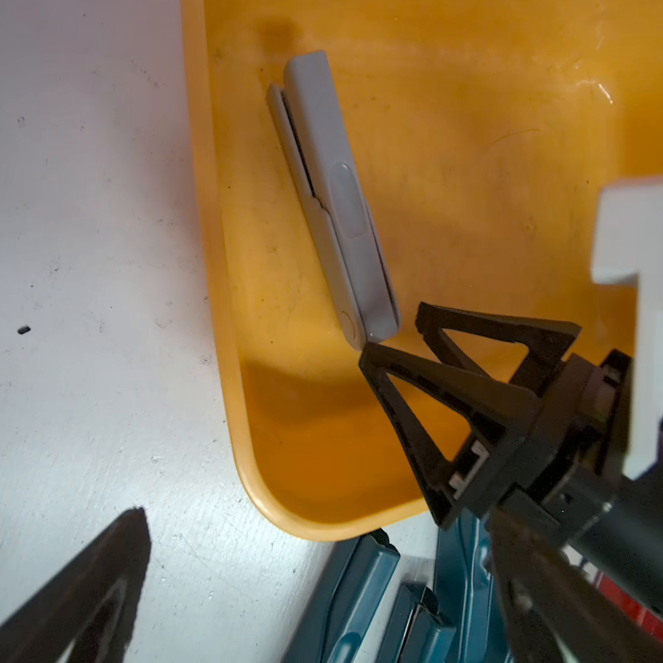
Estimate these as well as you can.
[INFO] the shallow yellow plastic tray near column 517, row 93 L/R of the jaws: Right
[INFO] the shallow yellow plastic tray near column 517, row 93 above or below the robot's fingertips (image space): Above
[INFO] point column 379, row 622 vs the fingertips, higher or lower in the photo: Lower
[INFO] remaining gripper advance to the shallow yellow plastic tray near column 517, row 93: 24.8 centimeters
